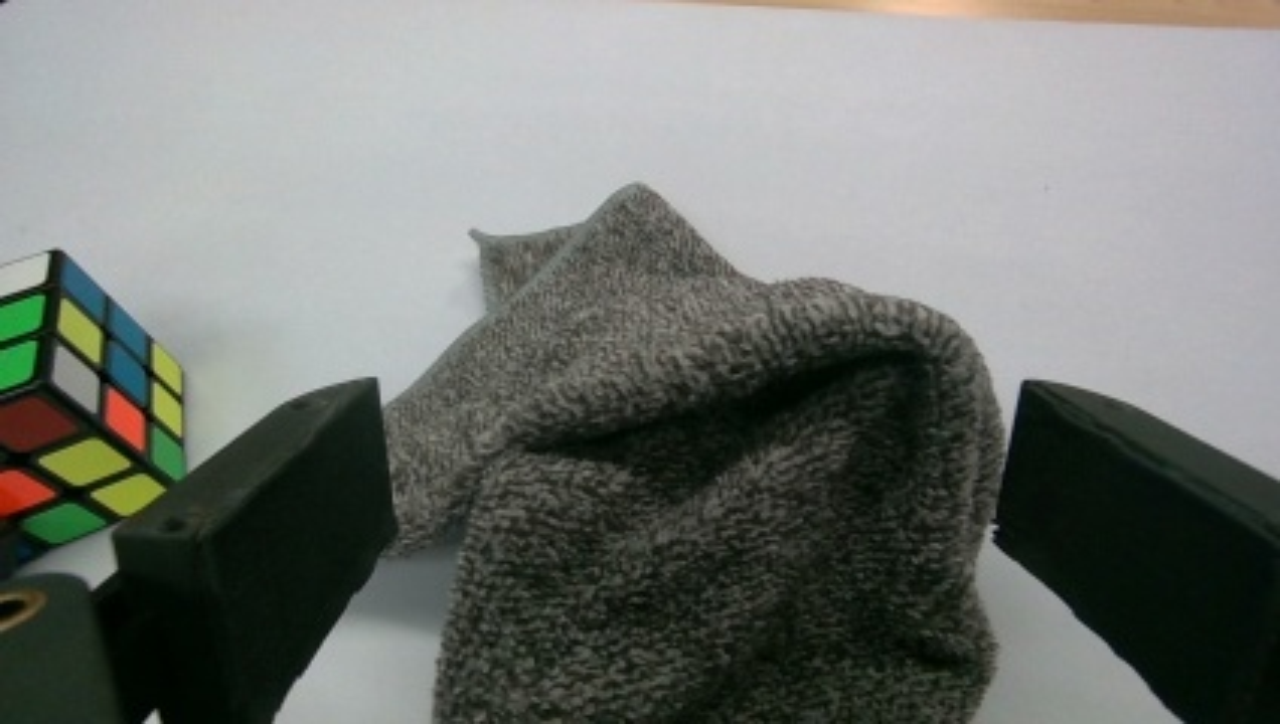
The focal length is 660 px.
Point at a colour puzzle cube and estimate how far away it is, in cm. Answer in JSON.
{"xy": [92, 378], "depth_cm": 17.7}
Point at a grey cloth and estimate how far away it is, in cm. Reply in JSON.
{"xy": [695, 441], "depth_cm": 12.5}
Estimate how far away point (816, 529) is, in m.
0.116
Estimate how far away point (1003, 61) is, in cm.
31.2
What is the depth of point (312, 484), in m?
0.075
